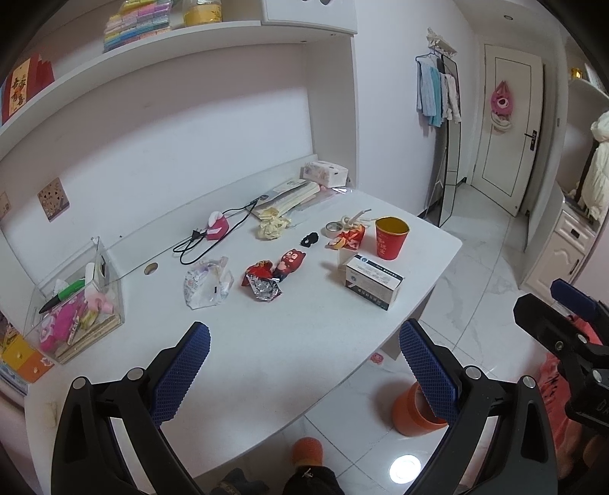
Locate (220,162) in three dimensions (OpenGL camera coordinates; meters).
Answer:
(-0.241, 0.288, -0.609)

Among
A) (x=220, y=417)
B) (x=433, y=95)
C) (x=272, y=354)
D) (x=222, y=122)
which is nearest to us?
(x=220, y=417)

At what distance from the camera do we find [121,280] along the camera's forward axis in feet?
1.746

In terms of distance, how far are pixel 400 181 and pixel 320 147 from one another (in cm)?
80.7

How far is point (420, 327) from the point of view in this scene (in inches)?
3.65

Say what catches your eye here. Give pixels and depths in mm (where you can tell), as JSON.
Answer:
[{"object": "clear plastic bag", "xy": [207, 283]}, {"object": "orange bin", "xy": [413, 412], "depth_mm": 631}, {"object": "crumpled foil wrapper", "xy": [262, 283], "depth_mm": 426}, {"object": "desk", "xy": [266, 354], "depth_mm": 362}]

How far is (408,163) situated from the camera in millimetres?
1303

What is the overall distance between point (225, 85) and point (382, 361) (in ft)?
4.130

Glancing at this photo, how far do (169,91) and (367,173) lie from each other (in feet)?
3.145

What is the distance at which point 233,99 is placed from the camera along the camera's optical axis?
0.522 metres

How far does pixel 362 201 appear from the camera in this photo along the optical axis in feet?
2.281

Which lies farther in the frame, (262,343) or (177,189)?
(177,189)

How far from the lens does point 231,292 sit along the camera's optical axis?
47.1 centimetres

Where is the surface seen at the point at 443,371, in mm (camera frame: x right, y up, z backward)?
(50, -39, -66)

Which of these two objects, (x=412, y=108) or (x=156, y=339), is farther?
(x=412, y=108)

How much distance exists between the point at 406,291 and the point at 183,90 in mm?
716

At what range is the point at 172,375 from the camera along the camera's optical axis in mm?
71

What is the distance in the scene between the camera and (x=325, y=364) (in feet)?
1.120
